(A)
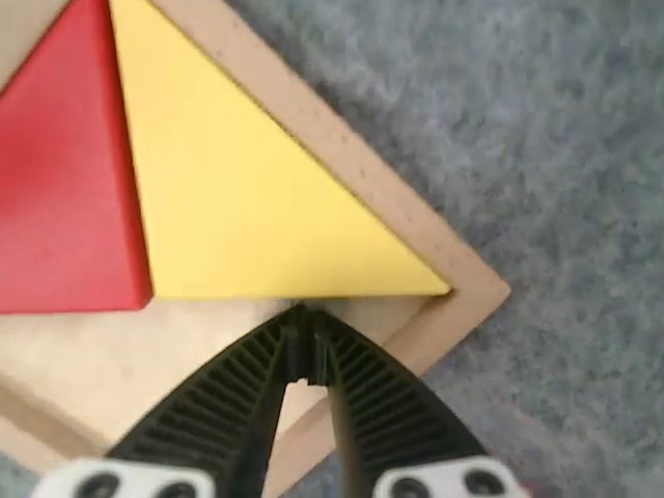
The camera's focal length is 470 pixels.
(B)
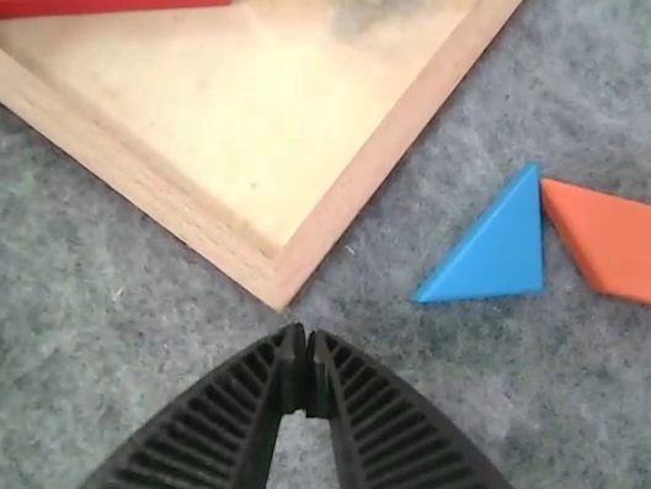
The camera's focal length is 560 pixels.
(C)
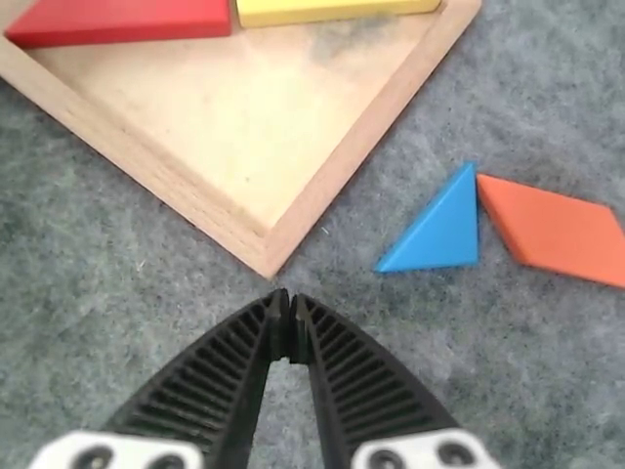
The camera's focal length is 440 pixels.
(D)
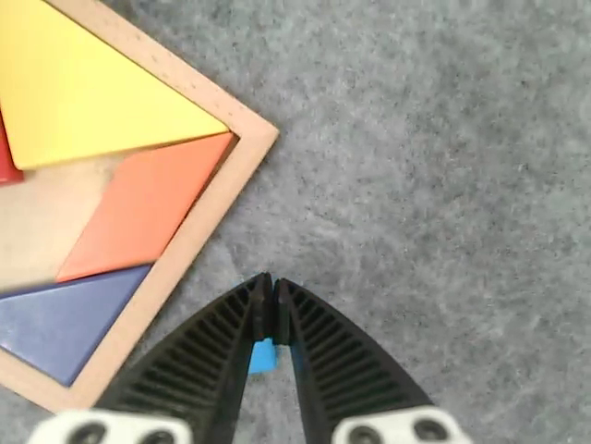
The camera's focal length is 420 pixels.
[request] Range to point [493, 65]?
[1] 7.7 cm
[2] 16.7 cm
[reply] 2
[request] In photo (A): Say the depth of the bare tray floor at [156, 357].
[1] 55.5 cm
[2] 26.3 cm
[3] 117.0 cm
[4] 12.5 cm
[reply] 4
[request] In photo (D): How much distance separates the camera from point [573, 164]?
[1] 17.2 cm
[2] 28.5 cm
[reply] 1
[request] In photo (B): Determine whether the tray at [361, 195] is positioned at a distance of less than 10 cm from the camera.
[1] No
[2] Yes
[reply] 1
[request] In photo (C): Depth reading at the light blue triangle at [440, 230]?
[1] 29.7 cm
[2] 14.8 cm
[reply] 2
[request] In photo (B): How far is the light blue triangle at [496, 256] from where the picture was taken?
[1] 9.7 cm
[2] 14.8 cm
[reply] 2
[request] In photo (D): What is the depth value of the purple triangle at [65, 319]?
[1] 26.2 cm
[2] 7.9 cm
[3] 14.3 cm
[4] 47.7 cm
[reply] 3
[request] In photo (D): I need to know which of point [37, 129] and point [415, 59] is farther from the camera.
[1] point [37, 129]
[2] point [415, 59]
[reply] 2
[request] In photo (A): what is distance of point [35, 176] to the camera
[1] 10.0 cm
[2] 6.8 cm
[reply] 1
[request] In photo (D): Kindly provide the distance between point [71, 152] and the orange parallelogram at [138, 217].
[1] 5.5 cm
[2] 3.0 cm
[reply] 2
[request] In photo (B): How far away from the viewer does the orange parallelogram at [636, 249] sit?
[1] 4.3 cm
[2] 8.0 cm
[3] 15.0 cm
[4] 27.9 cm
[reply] 3
